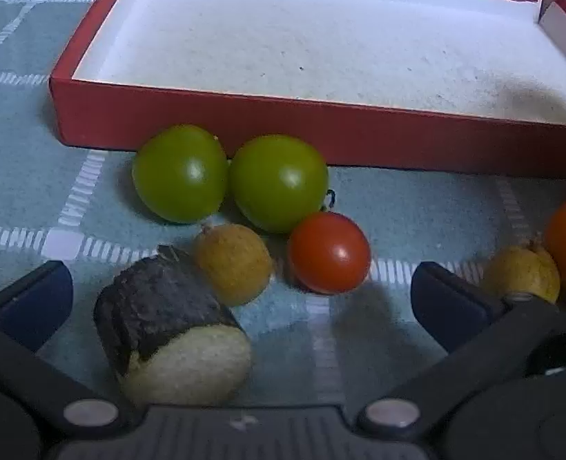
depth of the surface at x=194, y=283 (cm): 12.7
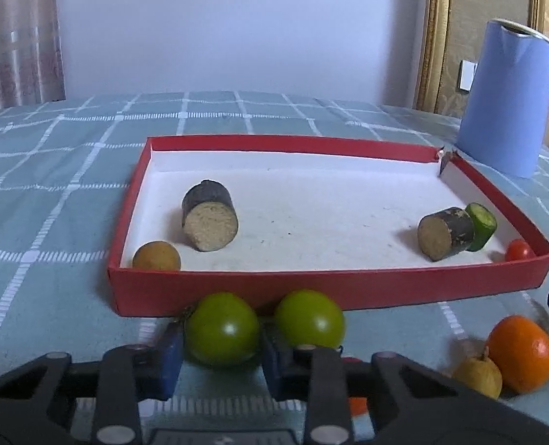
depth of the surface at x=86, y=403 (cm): 12.2
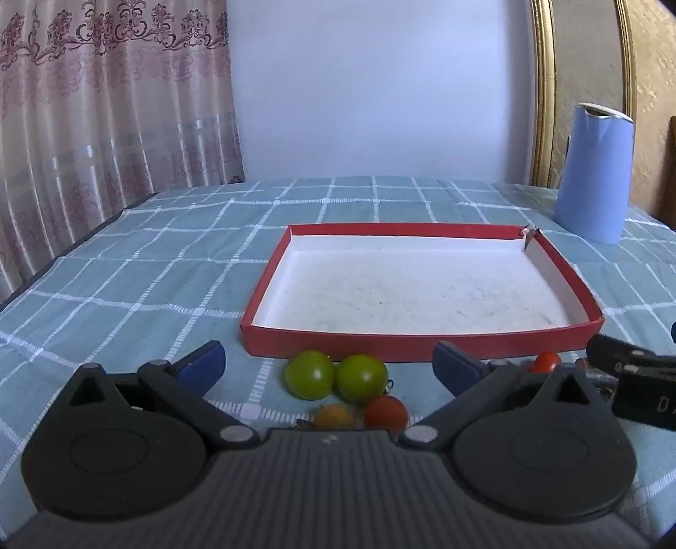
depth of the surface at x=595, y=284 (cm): 28.9
